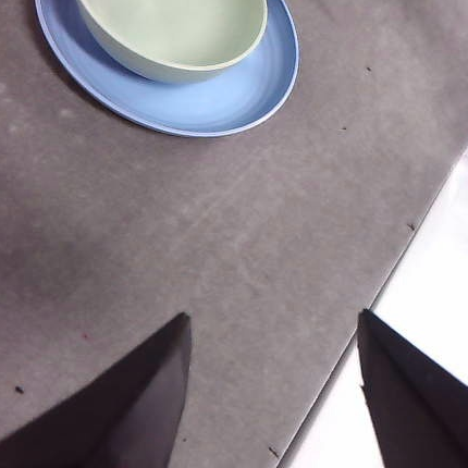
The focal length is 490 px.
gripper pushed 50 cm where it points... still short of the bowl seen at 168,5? No.
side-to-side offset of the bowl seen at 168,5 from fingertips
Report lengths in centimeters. Left: 8.9 cm.
